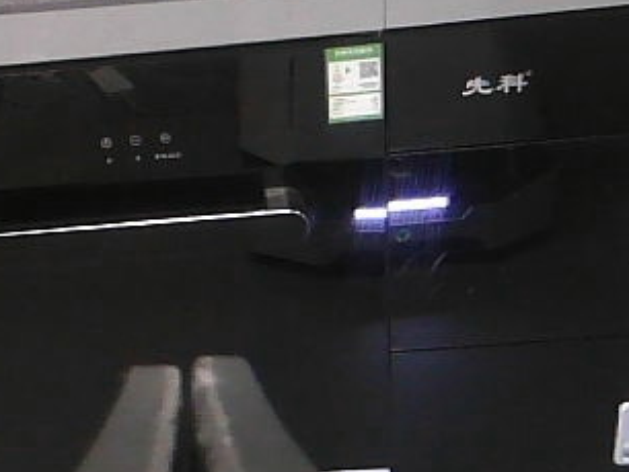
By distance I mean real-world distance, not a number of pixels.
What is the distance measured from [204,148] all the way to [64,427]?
1.054 feet

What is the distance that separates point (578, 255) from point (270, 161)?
0.928 ft

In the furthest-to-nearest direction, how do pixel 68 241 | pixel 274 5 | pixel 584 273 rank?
1. pixel 584 273
2. pixel 68 241
3. pixel 274 5

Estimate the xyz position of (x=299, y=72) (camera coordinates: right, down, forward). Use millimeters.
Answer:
(-12, -130, 810)

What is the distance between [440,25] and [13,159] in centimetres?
36.0

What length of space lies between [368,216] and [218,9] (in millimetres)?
226

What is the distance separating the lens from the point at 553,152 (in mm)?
871

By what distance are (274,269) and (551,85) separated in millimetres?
274

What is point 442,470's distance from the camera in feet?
3.421

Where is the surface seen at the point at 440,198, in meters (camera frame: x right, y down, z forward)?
(0.105, -0.032, 0.882)

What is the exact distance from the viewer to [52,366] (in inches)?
36.40

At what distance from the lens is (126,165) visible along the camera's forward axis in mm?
836

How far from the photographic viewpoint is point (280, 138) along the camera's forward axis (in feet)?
2.751

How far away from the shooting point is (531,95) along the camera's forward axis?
0.841 m

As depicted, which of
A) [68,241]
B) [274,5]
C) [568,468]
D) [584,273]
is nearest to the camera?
[274,5]

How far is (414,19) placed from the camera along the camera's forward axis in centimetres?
79.7

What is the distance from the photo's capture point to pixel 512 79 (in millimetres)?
832

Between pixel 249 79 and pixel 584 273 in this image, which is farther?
pixel 584 273

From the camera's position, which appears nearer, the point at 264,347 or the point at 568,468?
the point at 264,347

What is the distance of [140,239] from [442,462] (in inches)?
15.43

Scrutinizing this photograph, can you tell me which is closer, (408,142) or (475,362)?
(408,142)

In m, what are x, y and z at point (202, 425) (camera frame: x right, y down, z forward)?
(-0.011, 0.019, 0.104)

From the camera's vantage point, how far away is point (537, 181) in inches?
34.78
